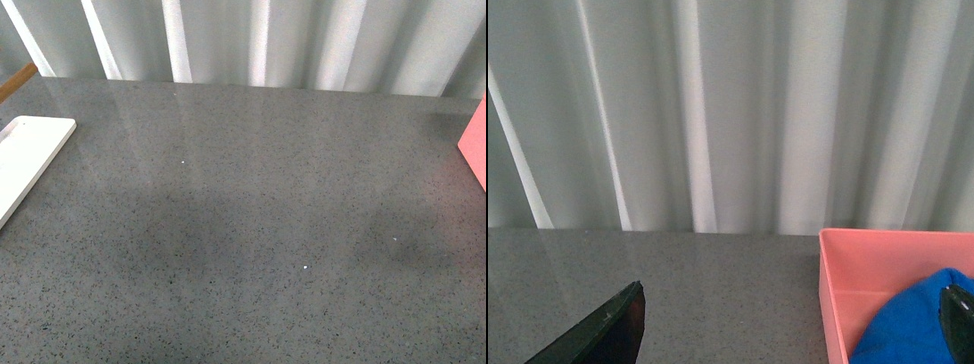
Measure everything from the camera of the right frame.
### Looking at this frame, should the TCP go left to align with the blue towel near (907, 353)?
Nope.

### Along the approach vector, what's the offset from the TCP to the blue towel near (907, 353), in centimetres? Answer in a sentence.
The remaining forward travel before the fingers are even with the blue towel near (907, 353) is 17.2 cm.

